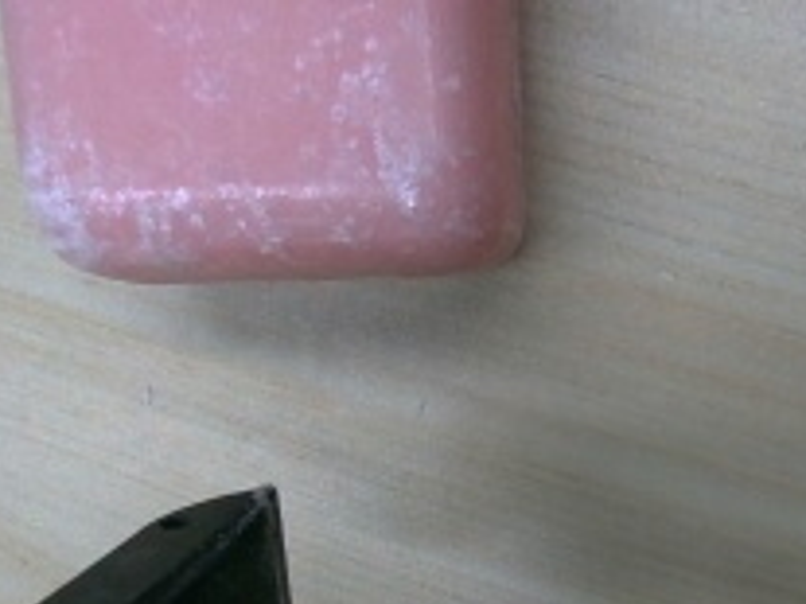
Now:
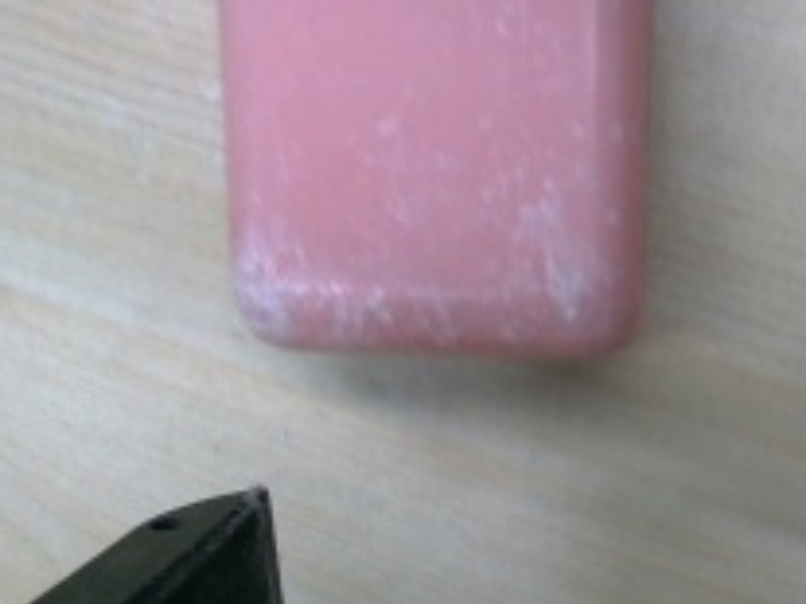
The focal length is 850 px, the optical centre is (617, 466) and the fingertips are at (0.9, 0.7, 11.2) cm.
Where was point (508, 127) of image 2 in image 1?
out of view
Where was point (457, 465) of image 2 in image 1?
[341, 418]
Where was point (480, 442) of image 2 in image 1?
[365, 390]
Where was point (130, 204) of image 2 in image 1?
out of view
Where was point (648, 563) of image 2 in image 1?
[561, 522]
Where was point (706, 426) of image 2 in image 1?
[619, 359]
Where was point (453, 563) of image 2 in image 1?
[343, 531]
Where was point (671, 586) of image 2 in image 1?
[590, 548]
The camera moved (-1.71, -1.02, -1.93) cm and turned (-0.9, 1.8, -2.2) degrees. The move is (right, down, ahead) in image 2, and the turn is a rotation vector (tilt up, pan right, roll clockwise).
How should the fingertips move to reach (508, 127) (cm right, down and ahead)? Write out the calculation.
In image 1: out of view, so can't triangulate
Depth by eye ≈ 10.0 cm
Right of the camera = (x - centre x) × depth / focal length = (508 - 617) × 10.0 / 850 = -1.3 cm
Down from the camera = (y - centre y) × depth / focal length = (127 - 466) × 10.0 / 850 = -4.0 cm
Offset = (right, down, depth) - fingertips = (-1.3, -4.0, 10.0) - (0.9, 0.7, 11.2) = (-2.2, -4.7, -1.2) cm
Between the fingers? no
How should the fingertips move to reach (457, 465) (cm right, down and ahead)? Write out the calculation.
In image 1: (341, 418)
Lens distortion: small
Corrected for the turn = (341, 418) rotated by (0.9, -1.8, 2.2) degrees = (313, 393)
Disparity in x = 313 - 457 = -144 px
Pixels from centre = 313 - 617 = -304 px
Depth = (focal length × move right - pixels from centre × move ahead) / disparity = (850 × (-1.71) - (-304) × (-1.93)) / (-144) = (-1453.5 - 586.72) / (-144) = -2040.22 / (-144) = 14.2 cm
Right of the camera = (x - centre x) × depth / focal length = (457 - 617) × 14.2 / 850 = -2.7 cm
Down from the camera = (y - centre y) × depth / focal length = (465 - 466) × 14.2 / 850 = 0.0 cm
Offset = (right, down, depth) - fingertips = (-2.7, 0.0, 14.2) - (0.9, 0.7, 11.2) = (-3.6, -0.7, 3.0) cm
Between the fingers? no
